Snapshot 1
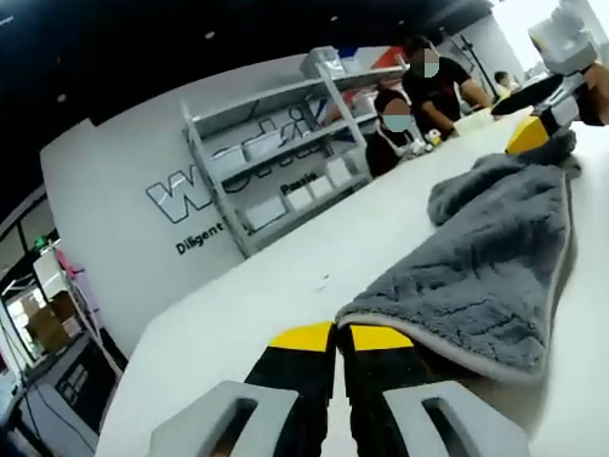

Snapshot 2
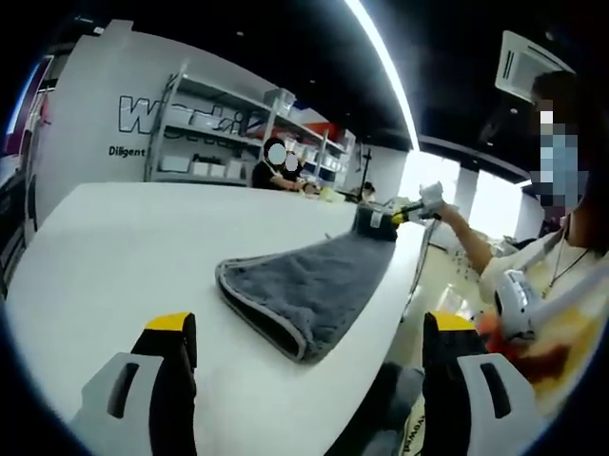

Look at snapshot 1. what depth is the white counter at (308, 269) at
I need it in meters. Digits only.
0.51
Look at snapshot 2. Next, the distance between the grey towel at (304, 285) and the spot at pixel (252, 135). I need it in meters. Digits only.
3.36
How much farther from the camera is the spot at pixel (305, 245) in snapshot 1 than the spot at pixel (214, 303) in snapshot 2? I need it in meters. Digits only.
0.52
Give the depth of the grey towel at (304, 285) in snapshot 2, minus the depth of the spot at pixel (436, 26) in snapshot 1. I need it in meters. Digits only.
-3.23
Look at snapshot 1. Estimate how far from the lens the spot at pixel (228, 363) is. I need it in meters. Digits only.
0.31
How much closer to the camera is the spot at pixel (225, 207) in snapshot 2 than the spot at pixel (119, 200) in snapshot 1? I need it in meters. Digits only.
1.41
